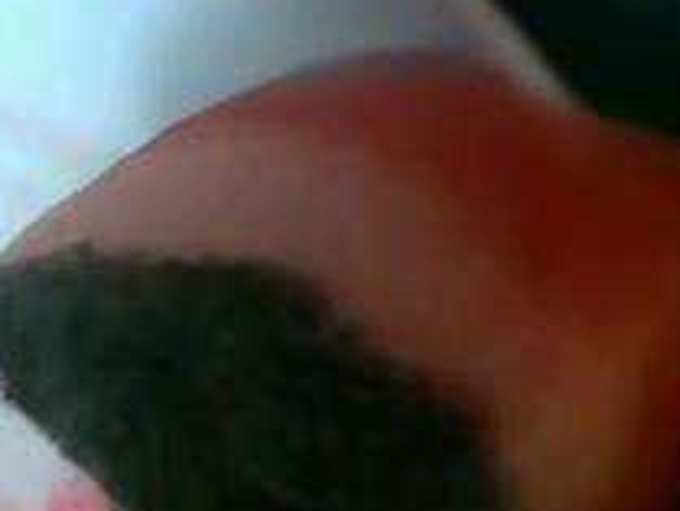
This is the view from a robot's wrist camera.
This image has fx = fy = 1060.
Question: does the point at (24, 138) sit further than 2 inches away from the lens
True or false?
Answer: True

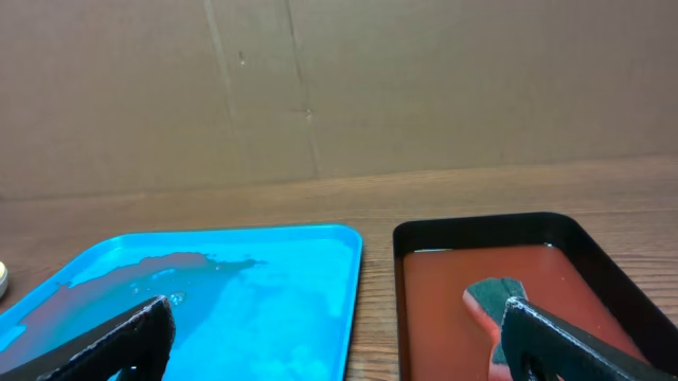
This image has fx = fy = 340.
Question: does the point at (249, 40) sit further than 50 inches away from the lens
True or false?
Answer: False

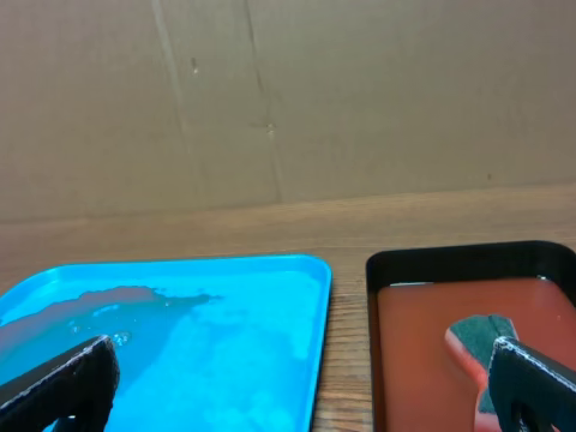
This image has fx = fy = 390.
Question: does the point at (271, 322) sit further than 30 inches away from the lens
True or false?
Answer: False

